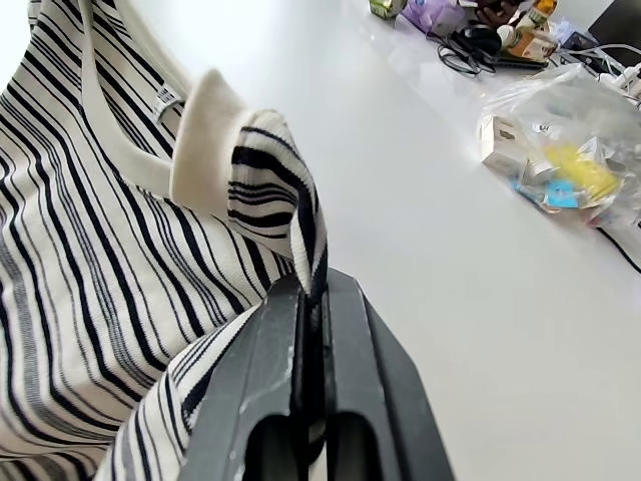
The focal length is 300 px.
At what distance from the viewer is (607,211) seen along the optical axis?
427 mm

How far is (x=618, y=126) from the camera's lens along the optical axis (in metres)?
0.404

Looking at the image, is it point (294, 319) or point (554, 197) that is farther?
point (554, 197)

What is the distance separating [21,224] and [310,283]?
0.714 feet

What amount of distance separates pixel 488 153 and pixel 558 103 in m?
0.098

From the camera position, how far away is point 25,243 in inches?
7.23

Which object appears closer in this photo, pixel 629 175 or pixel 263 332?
pixel 263 332

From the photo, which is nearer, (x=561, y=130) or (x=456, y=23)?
(x=561, y=130)

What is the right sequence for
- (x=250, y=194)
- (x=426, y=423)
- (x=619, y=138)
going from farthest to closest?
1. (x=619, y=138)
2. (x=250, y=194)
3. (x=426, y=423)

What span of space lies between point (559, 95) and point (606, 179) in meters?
0.135

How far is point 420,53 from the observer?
0.657 m

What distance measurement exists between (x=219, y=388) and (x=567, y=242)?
51.5 cm

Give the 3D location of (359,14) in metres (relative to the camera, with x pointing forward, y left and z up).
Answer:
(0.675, -0.090, 0.543)

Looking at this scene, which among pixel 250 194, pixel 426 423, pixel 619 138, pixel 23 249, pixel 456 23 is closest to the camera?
pixel 426 423

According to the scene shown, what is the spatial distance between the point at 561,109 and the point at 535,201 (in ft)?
0.401

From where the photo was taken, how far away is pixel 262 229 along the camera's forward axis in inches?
3.56

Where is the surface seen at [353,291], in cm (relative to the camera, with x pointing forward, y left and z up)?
(7.4, -0.8, -0.8)

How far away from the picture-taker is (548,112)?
40.3 centimetres

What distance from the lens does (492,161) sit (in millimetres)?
451

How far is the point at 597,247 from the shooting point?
0.440 metres

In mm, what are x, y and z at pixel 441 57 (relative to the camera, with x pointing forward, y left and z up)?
(670, -270, 444)

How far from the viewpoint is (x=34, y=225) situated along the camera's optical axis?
0.188 metres

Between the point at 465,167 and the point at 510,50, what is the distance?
50.6 cm
